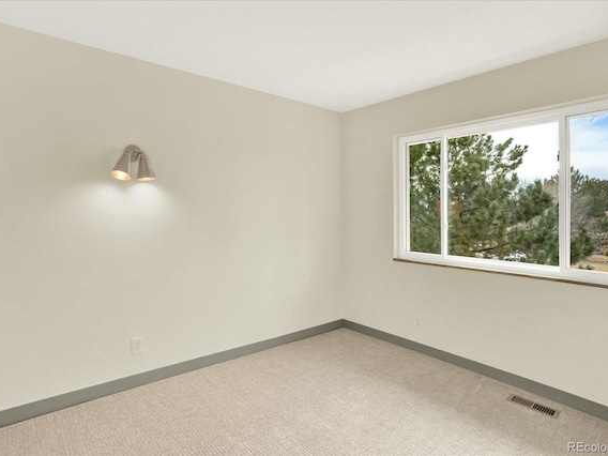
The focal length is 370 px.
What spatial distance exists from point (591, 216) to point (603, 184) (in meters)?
0.22

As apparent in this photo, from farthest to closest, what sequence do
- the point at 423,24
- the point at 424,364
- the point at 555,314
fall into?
the point at 424,364
the point at 555,314
the point at 423,24

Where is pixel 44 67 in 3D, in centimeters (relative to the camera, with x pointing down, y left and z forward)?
(-103, 167, 232)

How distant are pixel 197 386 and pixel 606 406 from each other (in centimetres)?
277

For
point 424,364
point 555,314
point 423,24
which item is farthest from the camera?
point 424,364

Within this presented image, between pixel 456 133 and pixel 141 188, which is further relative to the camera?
pixel 456 133

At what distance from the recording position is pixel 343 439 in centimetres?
217

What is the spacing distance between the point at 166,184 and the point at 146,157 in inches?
11.7

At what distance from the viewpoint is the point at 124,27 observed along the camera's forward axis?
7.35ft

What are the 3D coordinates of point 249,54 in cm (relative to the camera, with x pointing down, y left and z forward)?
(-124, 39, 261)

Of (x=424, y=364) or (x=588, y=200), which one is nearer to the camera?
(x=588, y=200)

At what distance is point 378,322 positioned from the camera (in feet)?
12.6

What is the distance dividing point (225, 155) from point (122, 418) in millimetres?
2102

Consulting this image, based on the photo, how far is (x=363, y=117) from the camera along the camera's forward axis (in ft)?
12.9

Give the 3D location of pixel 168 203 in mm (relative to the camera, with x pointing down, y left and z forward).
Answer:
(-191, 1072, 2877)

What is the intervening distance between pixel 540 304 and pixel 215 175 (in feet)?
8.88

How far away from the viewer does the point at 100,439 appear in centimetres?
211

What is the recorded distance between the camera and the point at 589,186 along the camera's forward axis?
8.38ft

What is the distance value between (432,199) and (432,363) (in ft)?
4.86

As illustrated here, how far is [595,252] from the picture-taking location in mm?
2540

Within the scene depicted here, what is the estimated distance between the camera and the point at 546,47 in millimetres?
2533

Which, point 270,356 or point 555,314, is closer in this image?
point 555,314

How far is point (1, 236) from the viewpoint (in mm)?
2193
